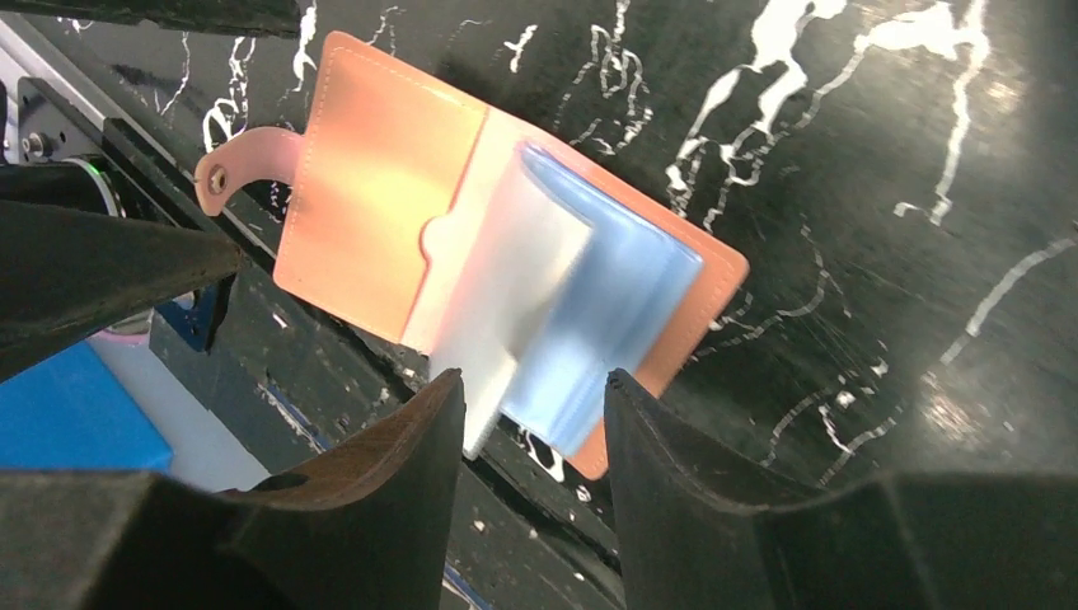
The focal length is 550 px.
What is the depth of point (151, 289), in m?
0.159
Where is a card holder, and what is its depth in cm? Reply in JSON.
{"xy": [417, 170], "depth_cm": 19.7}
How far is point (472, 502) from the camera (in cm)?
26.3
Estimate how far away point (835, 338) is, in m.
0.164
